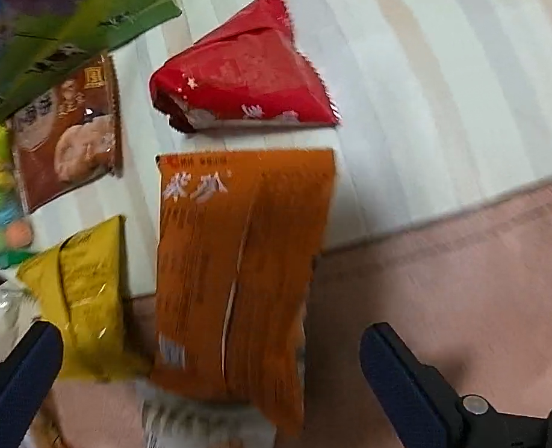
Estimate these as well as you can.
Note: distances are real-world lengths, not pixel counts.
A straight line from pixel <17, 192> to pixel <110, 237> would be 7.7 cm long.
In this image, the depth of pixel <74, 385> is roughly 19.6 cm.
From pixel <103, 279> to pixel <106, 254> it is 1.3 cm.
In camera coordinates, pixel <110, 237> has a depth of 17.5 cm.
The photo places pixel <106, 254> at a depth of 17.4 cm.
